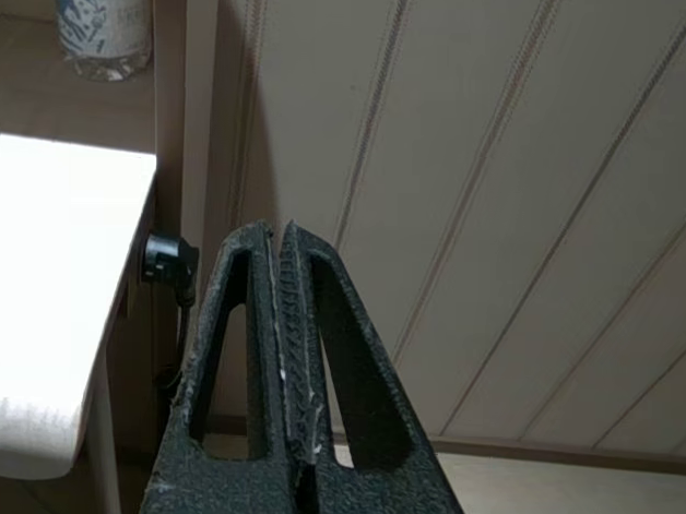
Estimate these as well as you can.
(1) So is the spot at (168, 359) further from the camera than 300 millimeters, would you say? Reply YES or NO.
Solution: YES.
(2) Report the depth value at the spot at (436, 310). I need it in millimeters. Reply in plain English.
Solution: Relative to the camera, the spot at (436, 310) sits at a depth of 899 millimeters.
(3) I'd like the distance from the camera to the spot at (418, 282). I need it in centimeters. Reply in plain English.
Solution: In this image, the depth of the spot at (418, 282) is roughly 86.4 centimeters.
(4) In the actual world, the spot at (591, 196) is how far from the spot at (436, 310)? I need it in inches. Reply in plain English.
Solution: The Euclidean distance from the spot at (591, 196) to the spot at (436, 310) measures 9.0 inches.
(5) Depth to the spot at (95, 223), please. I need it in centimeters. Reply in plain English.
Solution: Looking through the camera, the spot at (95, 223) is about 40.2 centimeters away.
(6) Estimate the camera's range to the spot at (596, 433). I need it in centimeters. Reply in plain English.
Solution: The spot at (596, 433) appears at a camera distance of 108.1 centimeters.
